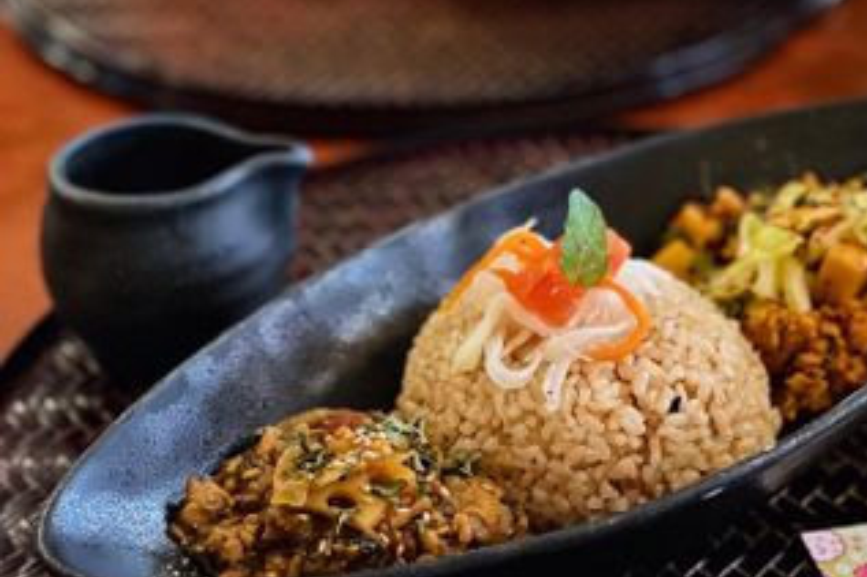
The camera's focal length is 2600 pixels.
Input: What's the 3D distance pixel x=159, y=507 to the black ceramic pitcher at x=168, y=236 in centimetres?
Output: 9.7 centimetres
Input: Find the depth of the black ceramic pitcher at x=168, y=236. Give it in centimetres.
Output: 76.1 centimetres
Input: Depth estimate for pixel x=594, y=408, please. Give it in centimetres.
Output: 71.2 centimetres
